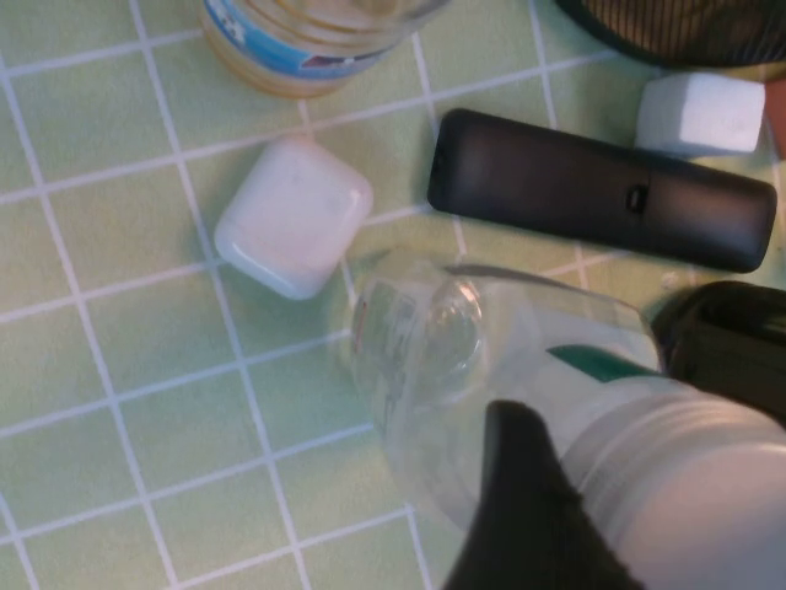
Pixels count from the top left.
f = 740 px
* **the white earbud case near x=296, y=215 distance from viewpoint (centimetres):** 26
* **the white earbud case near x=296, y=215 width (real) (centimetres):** 4
